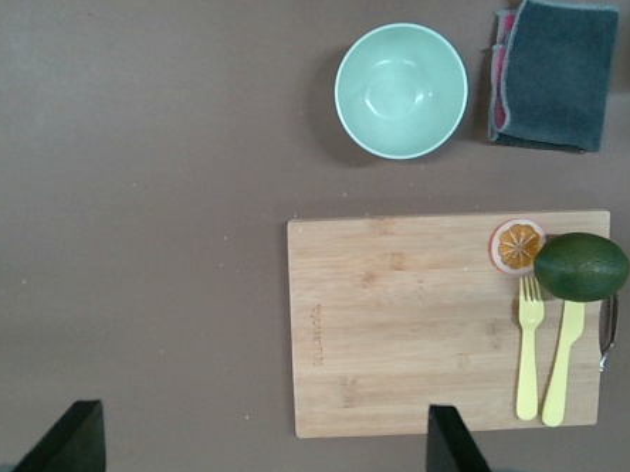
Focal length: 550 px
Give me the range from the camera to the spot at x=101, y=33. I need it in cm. approximately 52.3 cm
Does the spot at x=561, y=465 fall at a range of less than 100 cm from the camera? yes
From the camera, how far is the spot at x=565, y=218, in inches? approximately 22.0 in
